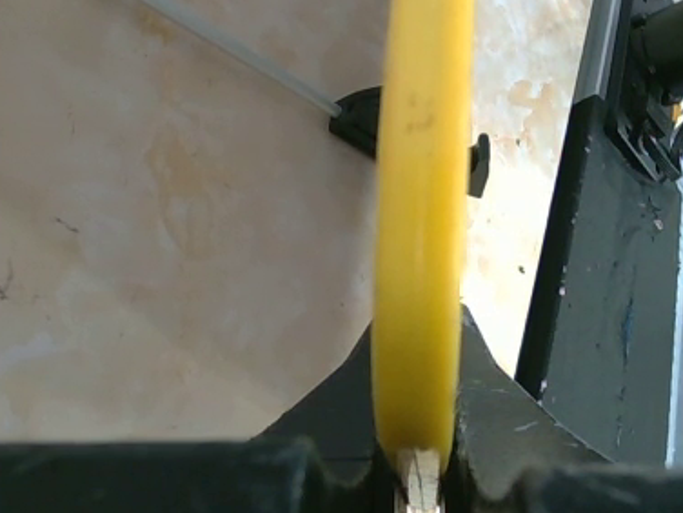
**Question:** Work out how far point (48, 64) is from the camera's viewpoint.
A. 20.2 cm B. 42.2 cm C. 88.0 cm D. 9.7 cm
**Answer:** A

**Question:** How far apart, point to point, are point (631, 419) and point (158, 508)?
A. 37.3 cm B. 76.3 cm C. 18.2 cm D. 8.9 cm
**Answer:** A

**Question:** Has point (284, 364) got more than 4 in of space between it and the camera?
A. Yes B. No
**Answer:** A

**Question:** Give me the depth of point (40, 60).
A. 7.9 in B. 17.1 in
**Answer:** A

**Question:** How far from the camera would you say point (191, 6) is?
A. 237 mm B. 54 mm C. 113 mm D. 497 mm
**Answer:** A

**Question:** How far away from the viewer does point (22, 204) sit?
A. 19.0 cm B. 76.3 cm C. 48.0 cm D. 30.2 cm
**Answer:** A

